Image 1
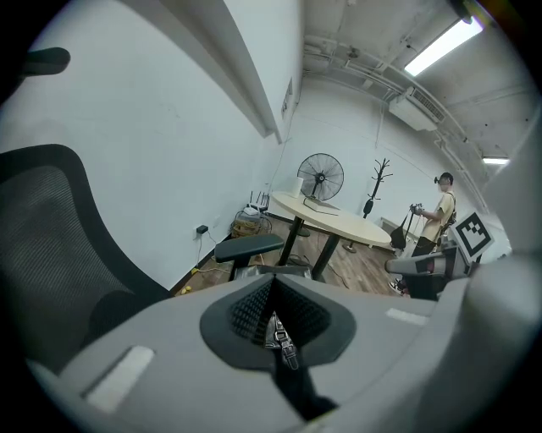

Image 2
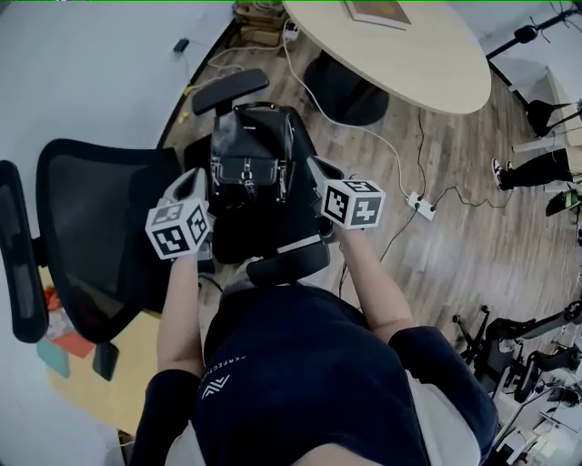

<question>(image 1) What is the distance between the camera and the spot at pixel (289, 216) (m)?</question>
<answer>approximately 2.59 meters</answer>
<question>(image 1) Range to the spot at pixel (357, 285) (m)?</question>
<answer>approximately 1.23 meters</answer>
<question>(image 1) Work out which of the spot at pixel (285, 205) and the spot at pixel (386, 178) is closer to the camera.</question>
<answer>the spot at pixel (285, 205)</answer>
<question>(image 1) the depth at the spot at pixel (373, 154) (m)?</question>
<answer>approximately 1.92 meters</answer>
